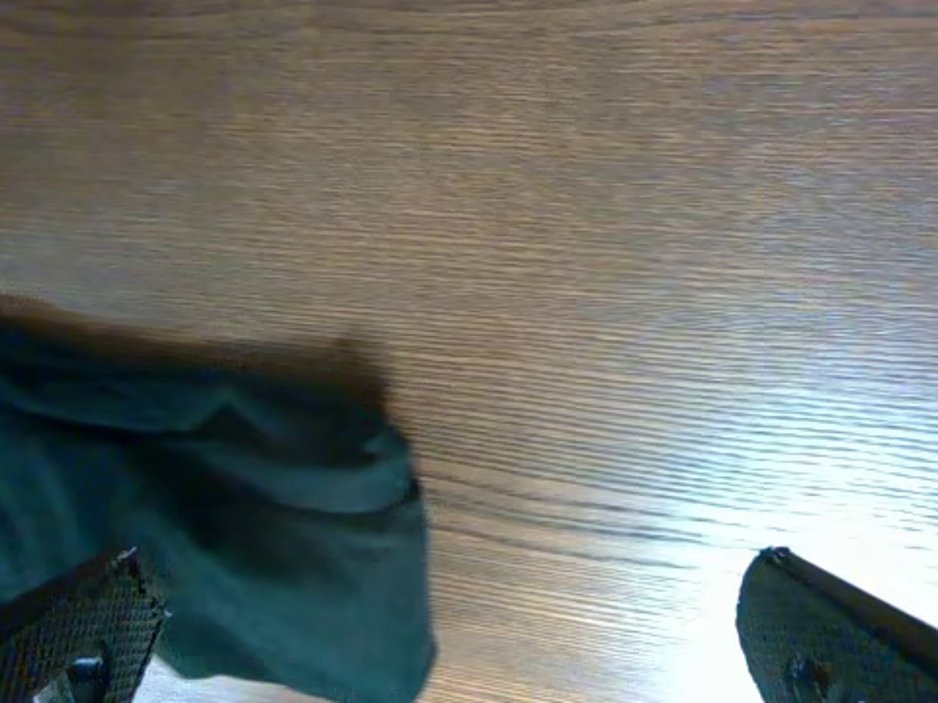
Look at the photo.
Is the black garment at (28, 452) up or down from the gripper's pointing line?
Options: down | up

down

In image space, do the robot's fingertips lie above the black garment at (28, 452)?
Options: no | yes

no

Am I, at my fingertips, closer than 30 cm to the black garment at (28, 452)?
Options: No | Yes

Yes

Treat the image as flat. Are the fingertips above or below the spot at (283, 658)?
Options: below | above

above

